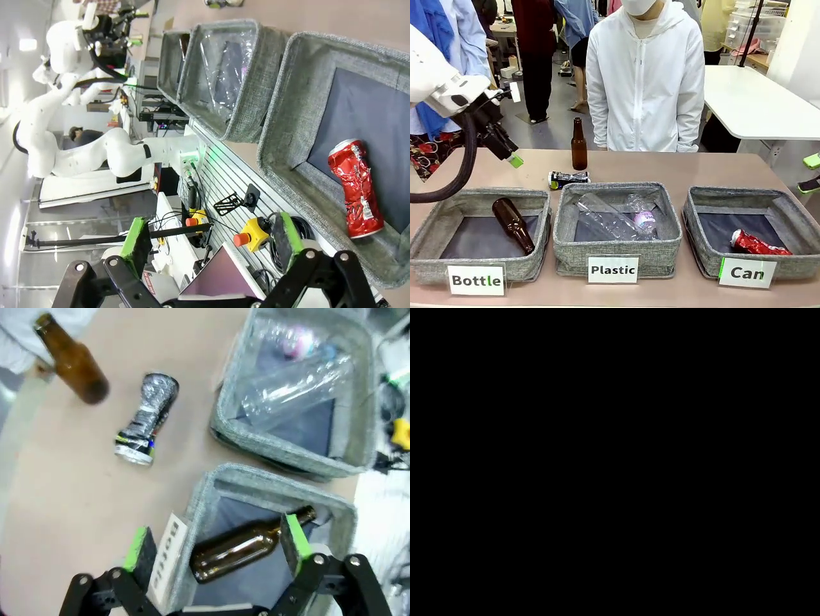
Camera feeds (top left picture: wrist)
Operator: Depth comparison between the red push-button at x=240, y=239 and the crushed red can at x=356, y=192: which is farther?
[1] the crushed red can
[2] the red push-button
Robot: 2
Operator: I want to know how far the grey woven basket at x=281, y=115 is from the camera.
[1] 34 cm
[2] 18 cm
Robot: 1
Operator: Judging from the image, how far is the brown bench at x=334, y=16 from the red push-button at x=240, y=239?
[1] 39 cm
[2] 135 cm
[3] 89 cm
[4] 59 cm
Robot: 4
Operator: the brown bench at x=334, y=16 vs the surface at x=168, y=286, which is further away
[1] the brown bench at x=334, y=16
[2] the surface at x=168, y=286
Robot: 2
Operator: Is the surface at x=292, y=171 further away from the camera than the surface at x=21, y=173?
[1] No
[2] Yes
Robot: 1
